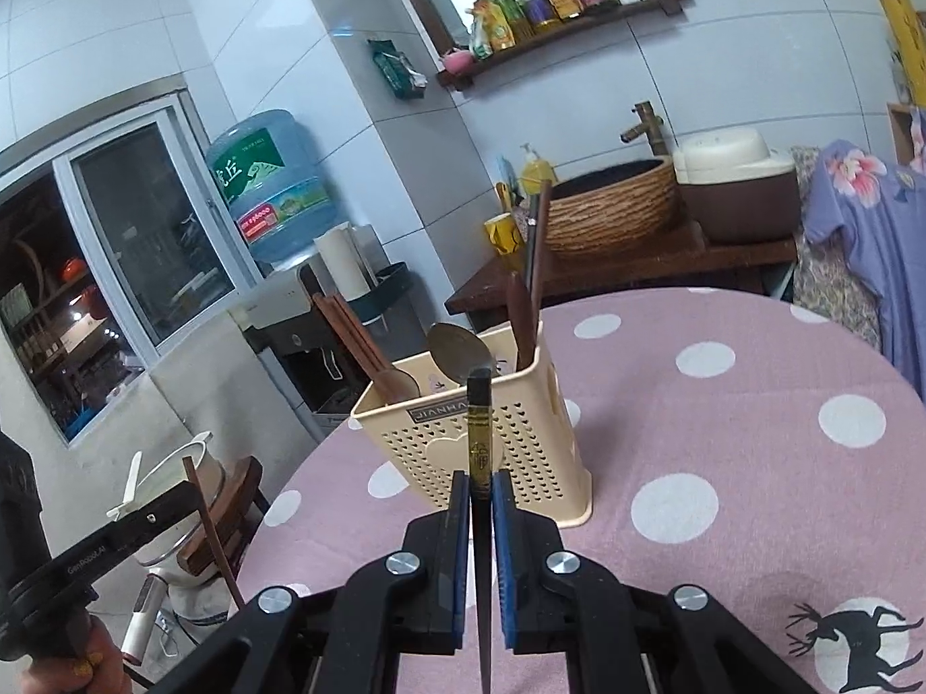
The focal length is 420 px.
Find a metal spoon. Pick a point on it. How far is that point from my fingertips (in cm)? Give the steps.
Where the fingertips would meet: at (482, 492), depth ≈ 12.9 cm
Metal spoon: at (457, 351), depth ≈ 29.6 cm
Ahead = object depth - fingertip depth = 29.6 - 12.9 = 16.7 cm
Right of the fingertips ≈ -1.6 cm
Down from the fingertips ≈ -5.5 cm
Total distance = sqrt(ahead^2 + right^2 + down^2) = sqrt(16.7^2 + (-1.6)^2 + (-5.5)^2) = 17.7 cm
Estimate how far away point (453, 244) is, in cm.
106.2
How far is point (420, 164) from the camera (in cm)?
97.1
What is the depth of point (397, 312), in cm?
110.2
